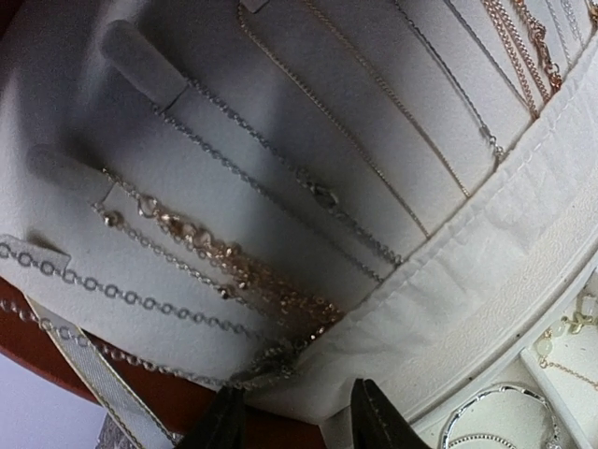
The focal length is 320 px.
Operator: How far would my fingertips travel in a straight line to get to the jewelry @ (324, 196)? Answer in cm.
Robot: 6.4 centimeters
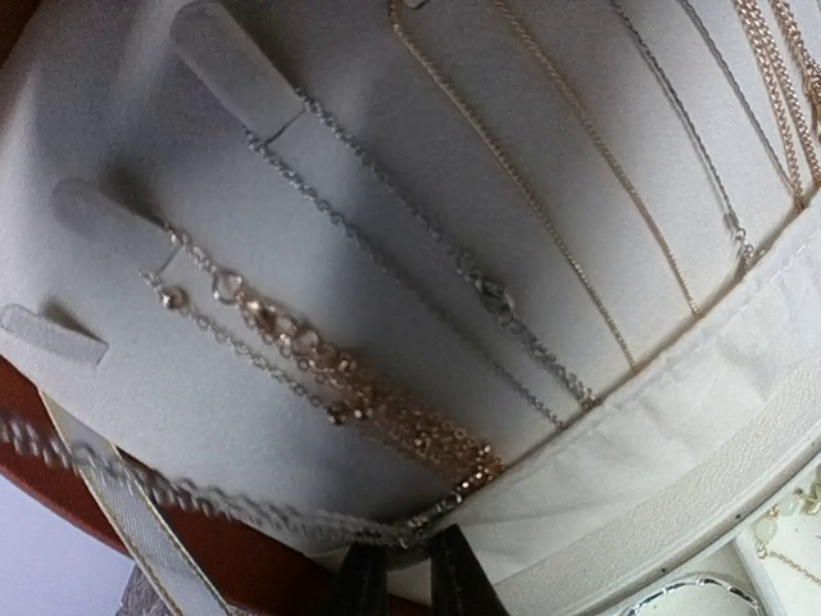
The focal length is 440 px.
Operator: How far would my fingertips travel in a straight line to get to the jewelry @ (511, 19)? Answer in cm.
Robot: 10.5 centimeters
